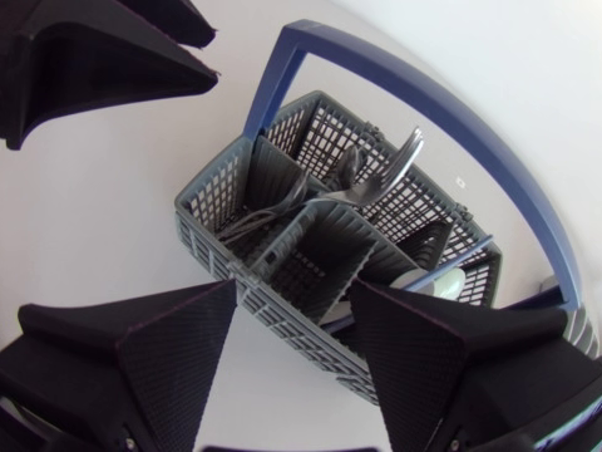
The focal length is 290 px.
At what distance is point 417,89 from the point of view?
92mm

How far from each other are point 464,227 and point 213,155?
0.868 feet

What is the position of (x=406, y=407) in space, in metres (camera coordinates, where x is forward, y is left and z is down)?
(0.069, -0.032, 0.055)

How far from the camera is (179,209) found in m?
0.151

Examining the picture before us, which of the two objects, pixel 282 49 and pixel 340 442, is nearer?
pixel 282 49

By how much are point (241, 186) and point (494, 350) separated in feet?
0.677

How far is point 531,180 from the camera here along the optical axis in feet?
0.296

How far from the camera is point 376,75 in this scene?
0.097 meters

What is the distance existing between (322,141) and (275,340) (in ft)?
0.614

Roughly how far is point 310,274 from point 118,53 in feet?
0.789

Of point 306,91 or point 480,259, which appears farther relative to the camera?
point 306,91

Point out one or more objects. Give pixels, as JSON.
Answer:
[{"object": "basket", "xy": [284, 258]}]

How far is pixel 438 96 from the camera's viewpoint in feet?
0.300

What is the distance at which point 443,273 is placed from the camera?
155mm

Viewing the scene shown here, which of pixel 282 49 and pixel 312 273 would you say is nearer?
pixel 282 49

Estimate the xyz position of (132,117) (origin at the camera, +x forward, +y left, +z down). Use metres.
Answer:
(0.292, 0.210, -0.133)

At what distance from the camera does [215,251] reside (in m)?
0.159

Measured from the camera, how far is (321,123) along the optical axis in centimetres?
23.1
